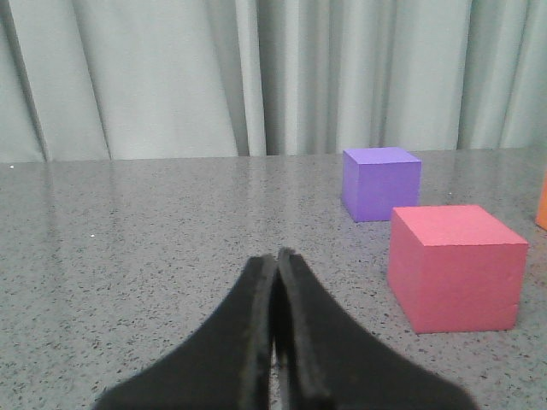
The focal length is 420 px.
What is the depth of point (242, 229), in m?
0.402
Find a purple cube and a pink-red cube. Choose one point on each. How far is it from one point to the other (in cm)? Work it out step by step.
Purple cube: pixel (379, 183), depth ≈ 39.9 cm
Pink-red cube: pixel (455, 267), depth ≈ 24.0 cm
Difference in the image plane ≈ 4.9 cm
Depth difference = 39.9 - 24.0 = 15.9 cm
Straight-line distance = √(difference in the image plane² + depth difference²) = √(4.9² + 15.9²) = 16.6 cm
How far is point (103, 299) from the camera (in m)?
0.294
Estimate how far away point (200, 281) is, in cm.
31.3
